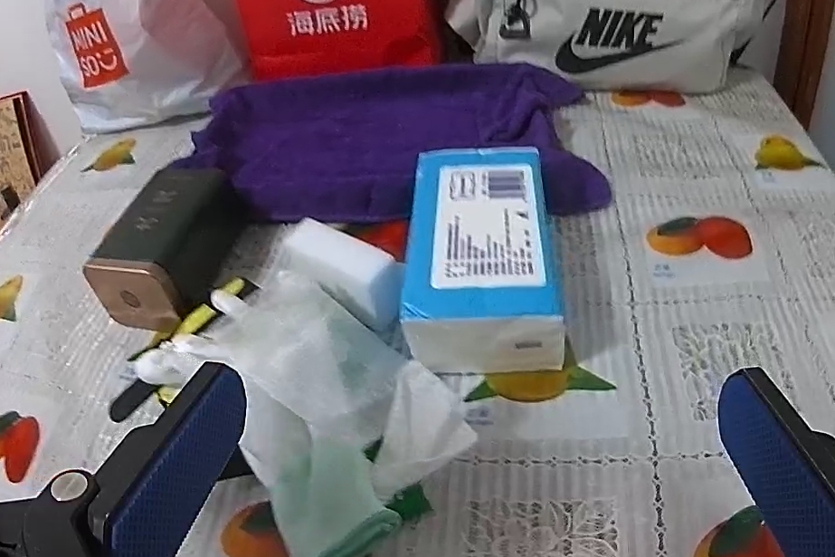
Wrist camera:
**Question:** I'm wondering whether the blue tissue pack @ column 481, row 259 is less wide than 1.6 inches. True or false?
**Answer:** false

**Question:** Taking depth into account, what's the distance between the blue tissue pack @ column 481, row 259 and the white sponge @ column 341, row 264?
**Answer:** 3.5 inches

